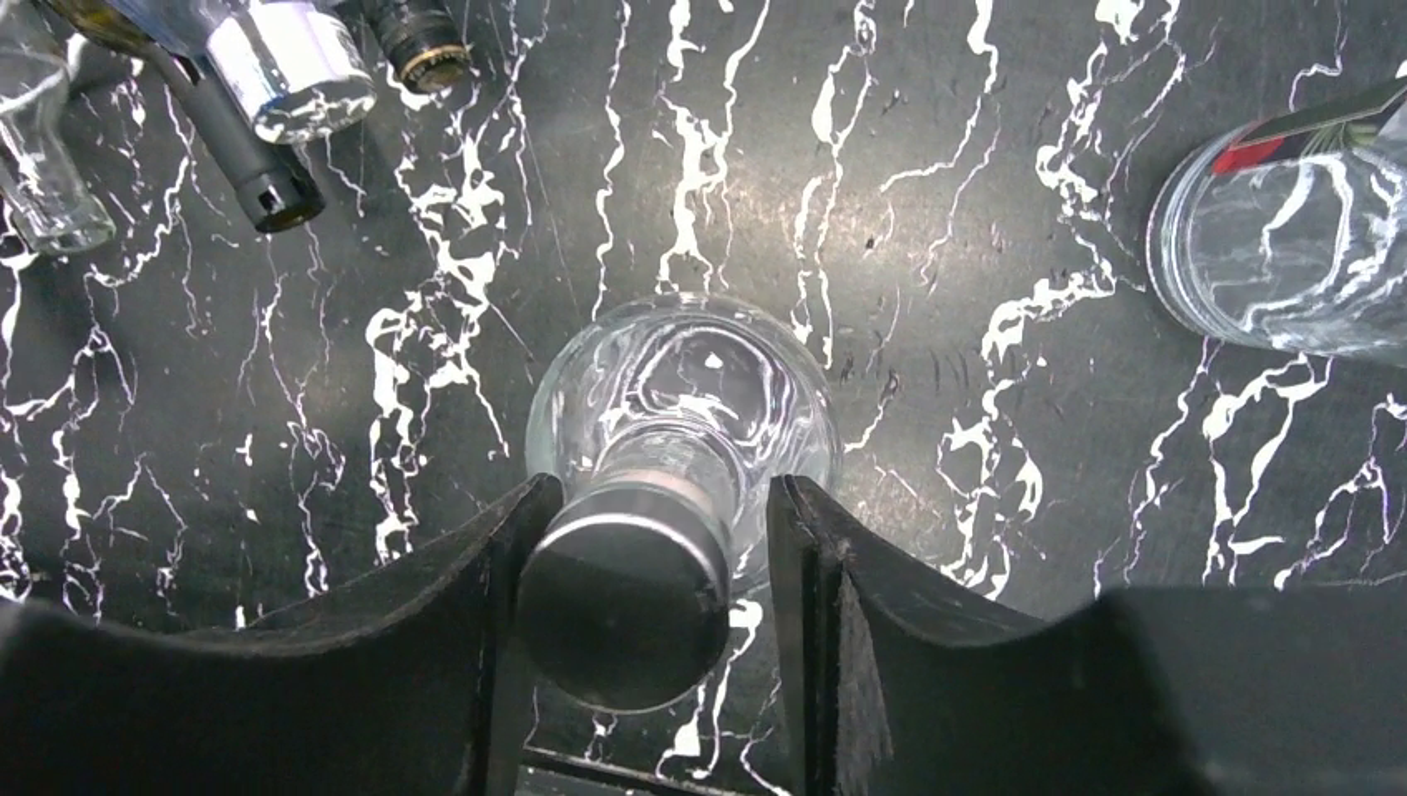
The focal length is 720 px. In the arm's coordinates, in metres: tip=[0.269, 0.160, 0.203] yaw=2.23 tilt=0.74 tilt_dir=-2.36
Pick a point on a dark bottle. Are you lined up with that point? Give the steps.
Dark bottle: at (417, 62)
Spot straight below the gripper: (666, 490)
Offset right in the image ≈ -0.110 m
Offset up in the image ≈ 0.127 m
Image right, in the arm's axes = (cos(yaw), sin(yaw)) = (cos(2.23), sin(2.23)) = (-0.612, 0.790)
Image up, in the arm's axes = (-sin(yaw), cos(yaw)) = (-0.790, -0.612)
Move = offset right × image right + offset up × image up = -0.110 × (-0.612, 0.790) + 0.127 × (-0.790, -0.612) = (-0.033, -0.165) m
New position = tip + move = (0.269, 0.160) + (-0.033, -0.165) = (0.236, -0.005) m
Length of the move = √((-0.033)² + (-0.165)²) = 0.168 m
Lined up (within 0.02 m)? 0.168 ≥ 0.02, so no
